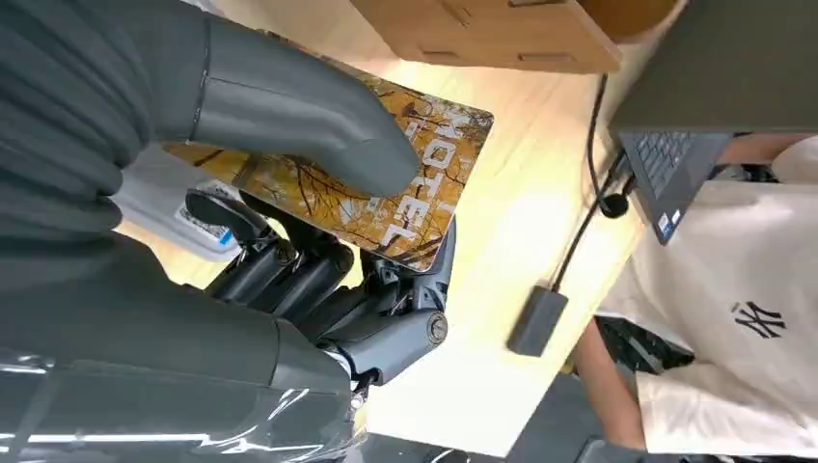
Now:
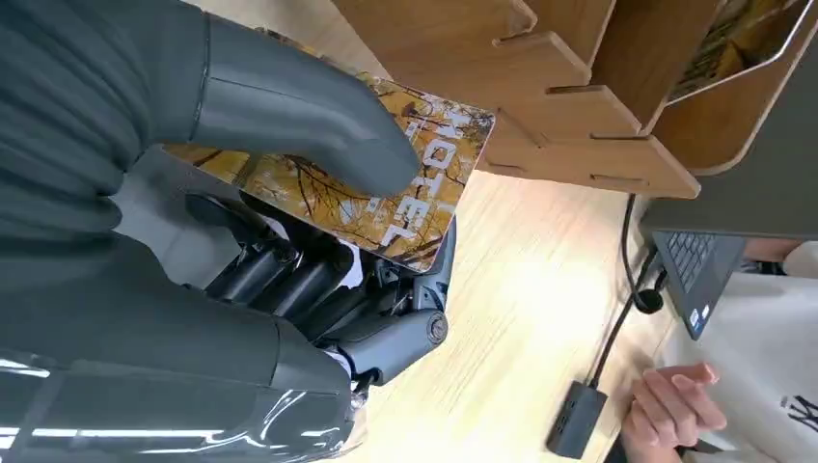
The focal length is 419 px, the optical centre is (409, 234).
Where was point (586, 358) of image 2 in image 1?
[548, 265]
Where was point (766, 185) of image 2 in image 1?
[734, 74]
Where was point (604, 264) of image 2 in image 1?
[567, 169]
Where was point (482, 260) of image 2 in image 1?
hidden
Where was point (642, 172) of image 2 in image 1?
[565, 44]
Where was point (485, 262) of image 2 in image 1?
hidden
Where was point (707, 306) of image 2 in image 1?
[677, 211]
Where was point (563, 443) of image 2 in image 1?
[523, 344]
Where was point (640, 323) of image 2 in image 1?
[606, 226]
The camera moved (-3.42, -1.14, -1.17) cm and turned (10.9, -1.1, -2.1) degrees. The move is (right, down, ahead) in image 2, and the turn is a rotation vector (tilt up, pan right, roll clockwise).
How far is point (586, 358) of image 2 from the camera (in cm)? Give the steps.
Match in image 1: (548, 265)
Lens distortion: small
Corrected for the turn = (548, 265) rotated by (-10.9, 1.1, 2.1) degrees = (559, 353)
Disparity in x = 559 − 586 = -27 px
Pixels from centre = 559 − 409 = 150 px
Depth = (focal length × move right − pixels from centre × move ahead) / disparity = (419 × (-3.42) − 150 × (-1.17)) / (-27) = (-1432.98 − (-175.5)) / (-27) = -1257.48 / (-27) = 46.6 cm
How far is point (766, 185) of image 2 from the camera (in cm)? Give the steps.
Match in image 1: (734, 74)
Lens distortion: small
Corrected for the turn = (734, 74) rotated by (-10.9, 1.1, 2.1) degrees = (735, 170)
Disparity in x = 735 − 766 = -31 px
Pixels from centre = 735 − 409 = 326 px
Depth = (focal length × move right − pixels from centre × move ahead) / disparity = (419 × (-3.42) − 326 × (-1.17)) / (-31) = (-1432.98 − (-381.42)) / (-31) = -1051.56 / (-31) = 33.9 cm
